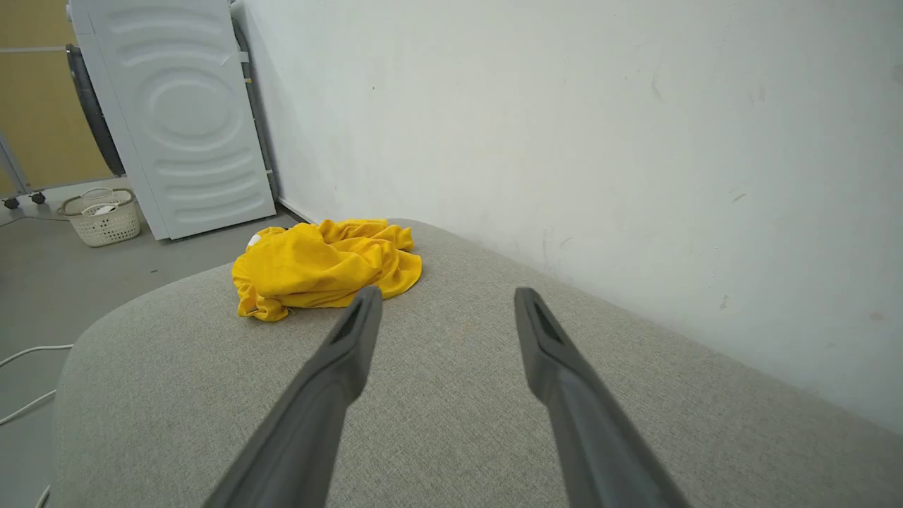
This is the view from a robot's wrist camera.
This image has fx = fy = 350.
- the garment longest visible dimension: 22cm
- estimated depth of the garment: 34cm
- the garment at pixel (308, 263) to the grey cushion at pixel (180, 369) straight line: 14cm
